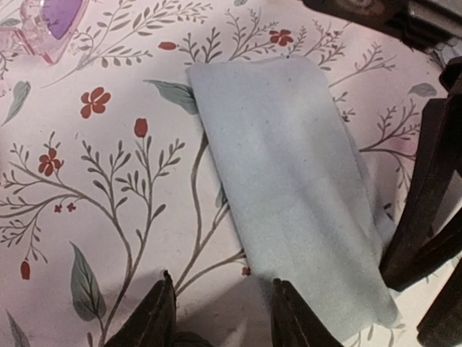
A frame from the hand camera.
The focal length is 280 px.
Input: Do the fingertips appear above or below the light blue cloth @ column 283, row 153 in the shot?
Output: below
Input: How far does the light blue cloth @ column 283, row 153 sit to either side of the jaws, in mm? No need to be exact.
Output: right by 25
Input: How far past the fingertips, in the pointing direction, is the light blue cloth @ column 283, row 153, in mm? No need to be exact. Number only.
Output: 43
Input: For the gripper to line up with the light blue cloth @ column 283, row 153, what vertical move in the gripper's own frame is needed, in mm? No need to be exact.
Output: up by 35
